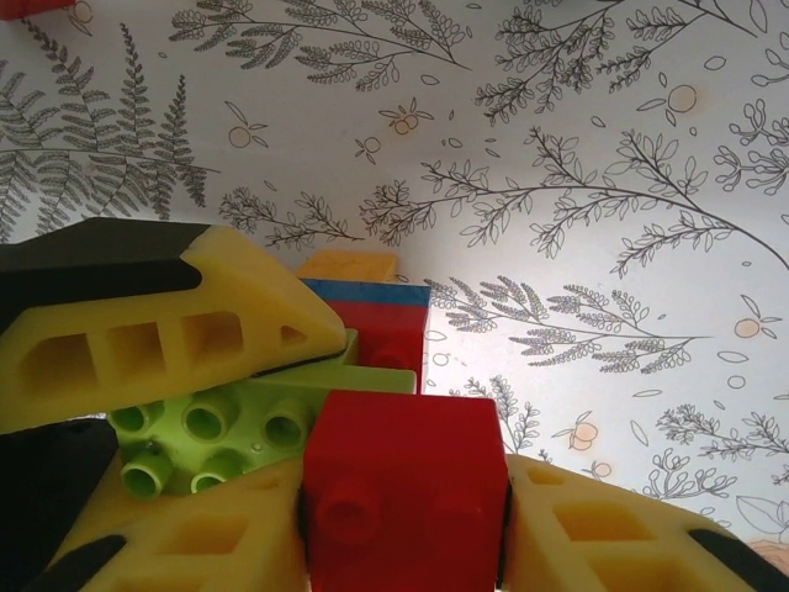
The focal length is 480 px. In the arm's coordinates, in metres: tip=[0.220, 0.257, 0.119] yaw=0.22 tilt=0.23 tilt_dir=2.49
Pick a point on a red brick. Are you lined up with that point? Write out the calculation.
Red brick: pixel (401, 474)
Spot straight below the gripper: (404, 479)
Gap right in the image ~ 0.002 m
Gap up in the image ~ 0.012 m
Image right, in the arm's axes = (cos(yaw), sin(yaw)) = (cos(0.22), sin(0.22)) = (0.976, 0.218)
Image up, in the arm's axes = (-sin(yaw), cos(yaw)) = (-0.218, 0.976)
Move = gap right * image right + gap up * image up = 0.002 * (0.976, 0.218) + 0.012 * (-0.218, 0.976) = (-0.001, 0.012) m
Goal = tip + move = (0.220, 0.257) + (-0.001, 0.012) = (0.219, 0.269) m
Length of the move = sqrt((-0.001)**2 + 0.012**2) = 0.012 m
Lined up (within 0.02 m)? 0.012 < 0.02, so yes
